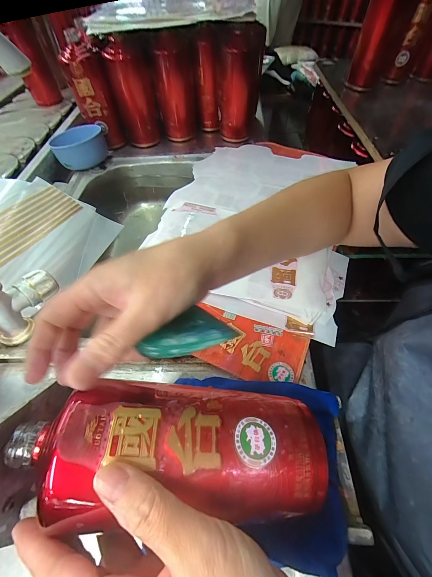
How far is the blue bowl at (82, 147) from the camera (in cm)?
52.0
